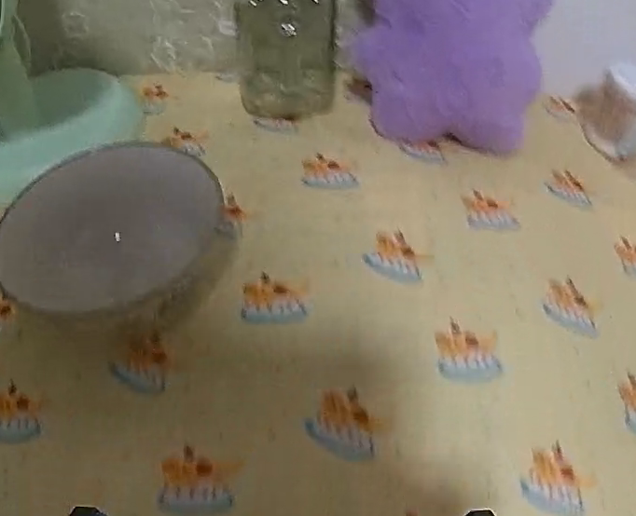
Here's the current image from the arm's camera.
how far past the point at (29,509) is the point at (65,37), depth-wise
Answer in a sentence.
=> Compared with the point at (29,509), the point at (65,37) is farther from the lens by 23.5 centimetres.
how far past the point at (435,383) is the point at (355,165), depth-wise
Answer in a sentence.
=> Compared with the point at (435,383), the point at (355,165) is farther from the lens by 11.5 centimetres.
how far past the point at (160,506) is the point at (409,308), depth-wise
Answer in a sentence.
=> Compared with the point at (160,506), the point at (409,308) is farther from the lens by 8.1 centimetres.
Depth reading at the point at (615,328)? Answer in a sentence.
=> The point at (615,328) appears at a camera distance of 32.9 centimetres.
